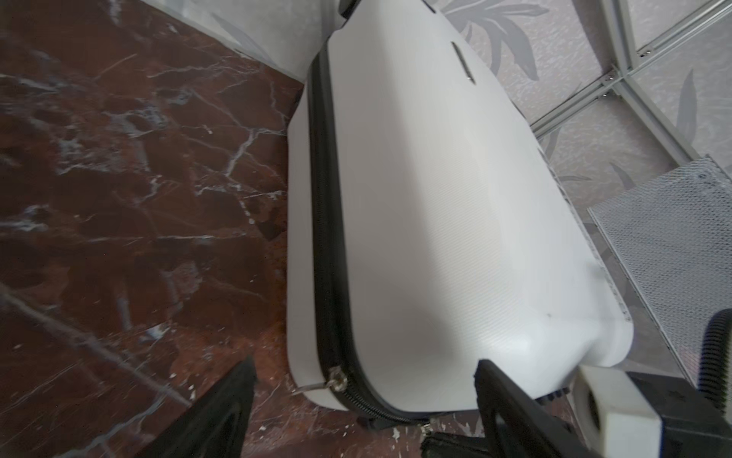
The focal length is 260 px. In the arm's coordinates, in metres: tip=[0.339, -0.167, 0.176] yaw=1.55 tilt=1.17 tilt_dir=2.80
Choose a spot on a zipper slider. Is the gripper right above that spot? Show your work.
Zipper slider: at (336, 382)
Going straight down, the gripper lands at: (234, 400)
Offset right in the image ~ 0.028 m
Offset up in the image ~ 0.005 m
Image right, in the arm's axes = (cos(yaw), sin(yaw)) = (cos(1.55), sin(1.55)) = (0.021, 1.000)
Image up, in the arm's axes = (-sin(yaw), cos(yaw)) = (-1.000, 0.021)
Move = offset right * image right + offset up * image up = 0.028 * (0.021, 1.000) + 0.005 * (-1.000, 0.021) = (-0.004, 0.028) m
Target = tip + move = (0.339, -0.167) + (-0.004, 0.028) = (0.335, -0.139) m
Length of the move = sqrt((-0.004)**2 + 0.028**2) = 0.028 m
Lined up (within 0.02 m)? 0.028 >= 0.02, so no
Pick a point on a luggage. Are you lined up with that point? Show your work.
Luggage: at (446, 268)
Going straight down, the gripper lands at: (234, 400)
Offset right in the image ~ 0.039 m
Offset up in the image ~ 0.046 m
Image right, in the arm's axes = (cos(yaw), sin(yaw)) = (cos(1.55), sin(1.55)) = (0.021, 1.000)
Image up, in the arm's axes = (-sin(yaw), cos(yaw)) = (-1.000, 0.021)
Move = offset right * image right + offset up * image up = 0.039 * (0.021, 1.000) + 0.046 * (-1.000, 0.021) = (-0.045, 0.040) m
Target = tip + move = (0.339, -0.167) + (-0.045, 0.040) = (0.294, -0.127) m
Length of the move = sqrt((-0.045)**2 + 0.040**2) = 0.060 m
Lined up (within 0.02 m)? 0.060 >= 0.02, so no
